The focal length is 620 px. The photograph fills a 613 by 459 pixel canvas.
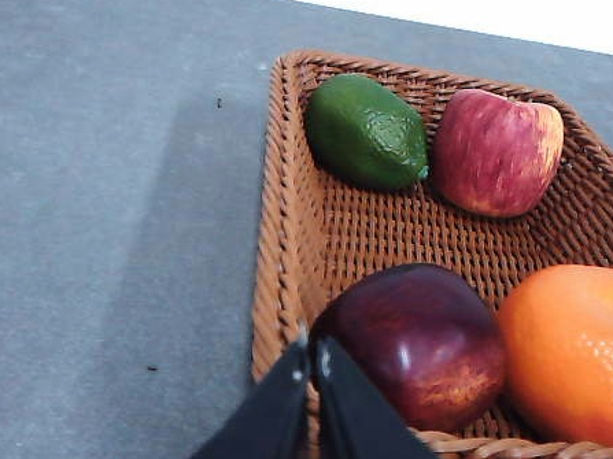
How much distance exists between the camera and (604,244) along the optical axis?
12.56 inches

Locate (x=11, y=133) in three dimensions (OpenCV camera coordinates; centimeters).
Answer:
(-17.7, -5.8, 37.9)

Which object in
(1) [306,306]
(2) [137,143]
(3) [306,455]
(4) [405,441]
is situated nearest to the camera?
(4) [405,441]

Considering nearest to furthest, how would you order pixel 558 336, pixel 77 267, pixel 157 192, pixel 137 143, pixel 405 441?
pixel 405 441
pixel 558 336
pixel 77 267
pixel 157 192
pixel 137 143

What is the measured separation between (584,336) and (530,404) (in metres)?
0.032

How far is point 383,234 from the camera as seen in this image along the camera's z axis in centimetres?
34.3

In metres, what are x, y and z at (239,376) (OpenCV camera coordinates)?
(-0.028, 0.061, 0.263)

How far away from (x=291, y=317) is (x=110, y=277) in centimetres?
12.9

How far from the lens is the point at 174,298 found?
0.960 feet

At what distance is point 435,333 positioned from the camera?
0.669 ft

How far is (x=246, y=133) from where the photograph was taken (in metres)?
0.429

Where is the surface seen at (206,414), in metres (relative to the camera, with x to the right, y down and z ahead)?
(-0.039, 0.072, 0.246)

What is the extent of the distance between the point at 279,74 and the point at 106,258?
5.59 inches

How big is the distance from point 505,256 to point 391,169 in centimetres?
8.1

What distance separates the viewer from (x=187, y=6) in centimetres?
61.2

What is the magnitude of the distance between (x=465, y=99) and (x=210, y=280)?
6.81 inches

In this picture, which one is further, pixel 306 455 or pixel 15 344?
pixel 15 344

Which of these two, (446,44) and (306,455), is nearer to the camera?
(306,455)

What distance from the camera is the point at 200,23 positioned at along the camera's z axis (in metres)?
0.580

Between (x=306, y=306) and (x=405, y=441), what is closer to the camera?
(x=405, y=441)

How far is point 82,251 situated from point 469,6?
557 millimetres

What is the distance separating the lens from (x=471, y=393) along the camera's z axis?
0.672ft

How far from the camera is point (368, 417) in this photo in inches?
3.71
